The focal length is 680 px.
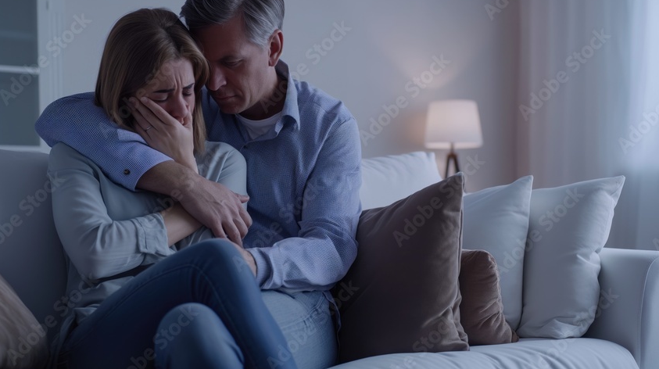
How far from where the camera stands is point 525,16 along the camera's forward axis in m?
4.22

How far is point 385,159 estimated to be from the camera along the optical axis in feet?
7.54

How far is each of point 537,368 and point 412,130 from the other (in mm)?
2635

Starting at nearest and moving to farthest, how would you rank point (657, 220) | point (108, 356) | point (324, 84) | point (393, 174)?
point (108, 356) → point (393, 174) → point (657, 220) → point (324, 84)

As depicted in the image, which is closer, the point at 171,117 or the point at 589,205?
the point at 171,117

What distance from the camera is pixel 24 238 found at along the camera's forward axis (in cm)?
153

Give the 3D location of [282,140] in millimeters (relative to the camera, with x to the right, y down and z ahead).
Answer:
(-115, -109, 1668)

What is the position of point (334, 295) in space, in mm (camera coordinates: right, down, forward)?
(14, 274, 1665)

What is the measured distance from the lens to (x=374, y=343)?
1.53 metres

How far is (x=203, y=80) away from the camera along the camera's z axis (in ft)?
5.19

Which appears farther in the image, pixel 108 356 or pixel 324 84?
pixel 324 84

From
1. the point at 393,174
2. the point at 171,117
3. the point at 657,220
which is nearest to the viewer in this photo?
the point at 171,117

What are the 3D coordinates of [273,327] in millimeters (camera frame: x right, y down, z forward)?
(-95, 243, 1153)

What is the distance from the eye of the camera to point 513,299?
181 centimetres

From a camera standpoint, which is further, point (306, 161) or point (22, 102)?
point (22, 102)

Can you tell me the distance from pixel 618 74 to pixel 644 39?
22cm

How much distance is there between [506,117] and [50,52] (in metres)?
2.69

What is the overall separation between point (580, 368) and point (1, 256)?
1326mm

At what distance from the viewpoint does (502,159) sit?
14.2ft

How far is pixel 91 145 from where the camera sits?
1403 millimetres

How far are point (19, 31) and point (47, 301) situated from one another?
2.10 meters

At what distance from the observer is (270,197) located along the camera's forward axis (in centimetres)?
165

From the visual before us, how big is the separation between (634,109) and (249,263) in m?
2.61
